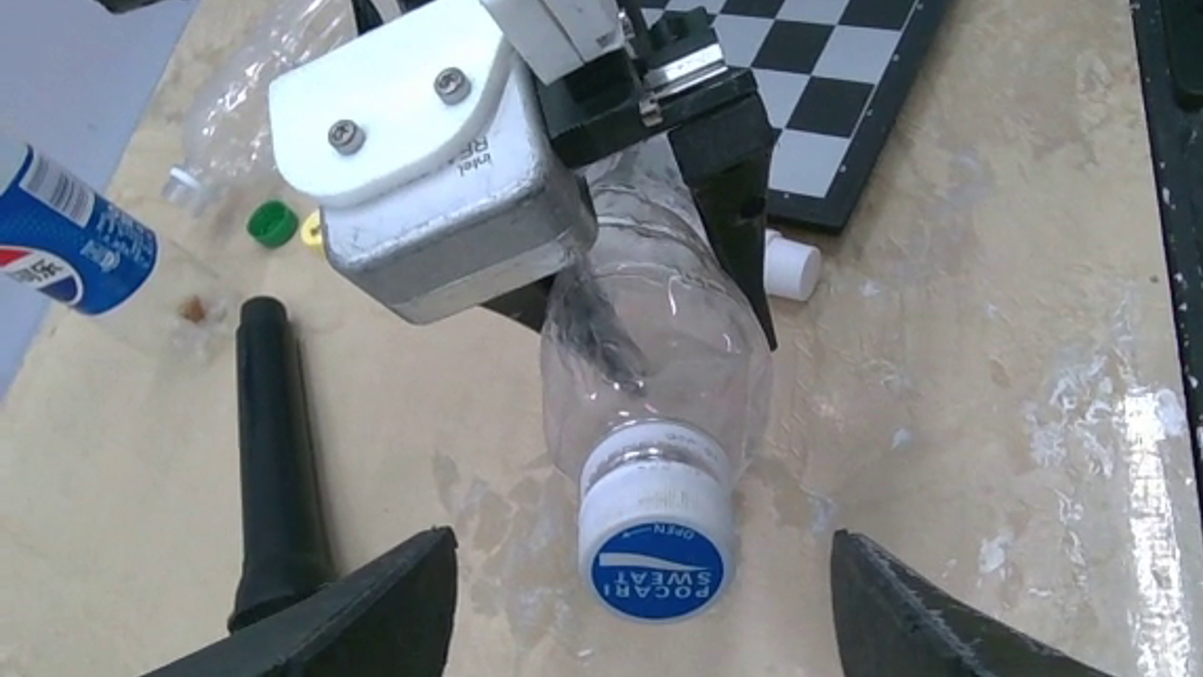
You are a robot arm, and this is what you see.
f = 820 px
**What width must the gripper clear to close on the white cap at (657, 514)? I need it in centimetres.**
Around 2.9 cm

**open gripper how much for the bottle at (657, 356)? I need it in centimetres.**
Around 5.3 cm

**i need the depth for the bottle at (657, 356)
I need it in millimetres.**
Around 179 mm

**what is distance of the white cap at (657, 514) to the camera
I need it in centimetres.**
Around 15.0 cm

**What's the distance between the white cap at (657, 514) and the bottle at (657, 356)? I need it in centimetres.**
Around 4.3 cm

